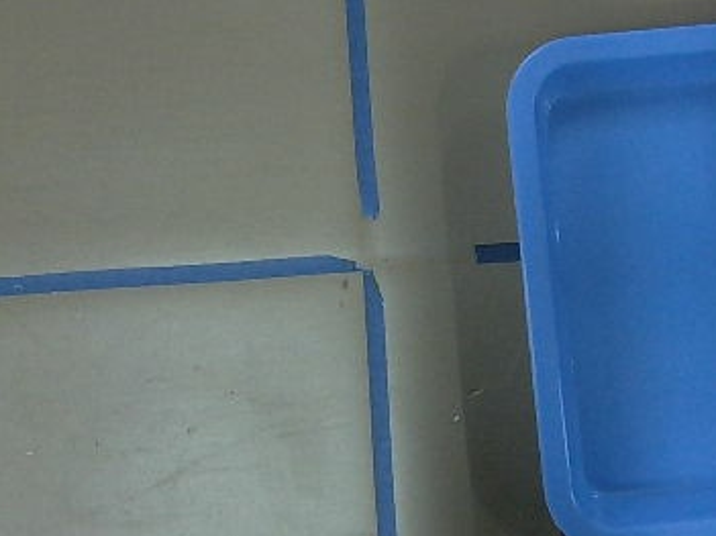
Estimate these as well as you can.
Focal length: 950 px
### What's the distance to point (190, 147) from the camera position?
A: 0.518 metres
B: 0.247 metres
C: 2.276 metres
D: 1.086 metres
A

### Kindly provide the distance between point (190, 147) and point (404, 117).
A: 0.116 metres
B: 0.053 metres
A

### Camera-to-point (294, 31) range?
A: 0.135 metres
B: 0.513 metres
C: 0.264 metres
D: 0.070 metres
B

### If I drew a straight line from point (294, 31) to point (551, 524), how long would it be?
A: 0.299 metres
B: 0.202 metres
A

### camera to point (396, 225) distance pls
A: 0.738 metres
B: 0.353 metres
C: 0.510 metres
C

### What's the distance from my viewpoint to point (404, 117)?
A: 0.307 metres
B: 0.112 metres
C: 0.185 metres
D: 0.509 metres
D

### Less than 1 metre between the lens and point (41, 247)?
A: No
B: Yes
B

